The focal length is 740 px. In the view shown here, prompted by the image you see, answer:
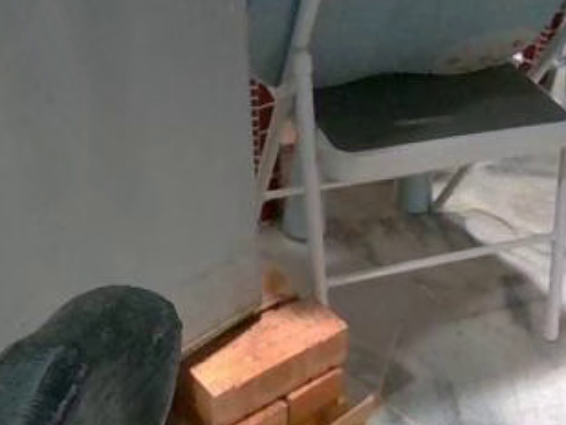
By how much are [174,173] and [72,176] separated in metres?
0.115

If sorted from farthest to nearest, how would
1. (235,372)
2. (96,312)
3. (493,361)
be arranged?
(493,361)
(235,372)
(96,312)

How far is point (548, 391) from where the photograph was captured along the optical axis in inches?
42.76

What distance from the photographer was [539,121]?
3.256ft

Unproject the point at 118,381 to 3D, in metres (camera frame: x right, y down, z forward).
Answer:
(-0.018, 0.019, 0.083)

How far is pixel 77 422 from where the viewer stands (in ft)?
0.236

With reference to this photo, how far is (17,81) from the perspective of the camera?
24.09 inches

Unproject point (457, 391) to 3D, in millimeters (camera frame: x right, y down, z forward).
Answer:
(264, 270, 1090)

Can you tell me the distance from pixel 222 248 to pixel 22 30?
0.338 metres

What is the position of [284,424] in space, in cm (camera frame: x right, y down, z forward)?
(0.3, 27.1, 93.6)

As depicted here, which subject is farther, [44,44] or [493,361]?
[493,361]

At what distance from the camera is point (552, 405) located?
1.062m

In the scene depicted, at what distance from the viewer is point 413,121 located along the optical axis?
97.5cm

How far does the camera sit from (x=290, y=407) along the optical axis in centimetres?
92.8

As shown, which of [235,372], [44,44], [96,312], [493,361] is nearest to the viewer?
[96,312]

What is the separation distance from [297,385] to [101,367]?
2.858 ft

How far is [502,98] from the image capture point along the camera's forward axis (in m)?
1.032

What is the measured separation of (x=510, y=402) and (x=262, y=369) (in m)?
0.422

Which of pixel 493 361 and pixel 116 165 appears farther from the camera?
pixel 493 361

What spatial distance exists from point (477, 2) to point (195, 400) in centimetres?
60.1

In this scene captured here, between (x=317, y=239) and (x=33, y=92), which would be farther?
(x=317, y=239)

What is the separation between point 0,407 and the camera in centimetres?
6.8

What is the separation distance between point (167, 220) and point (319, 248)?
277 millimetres
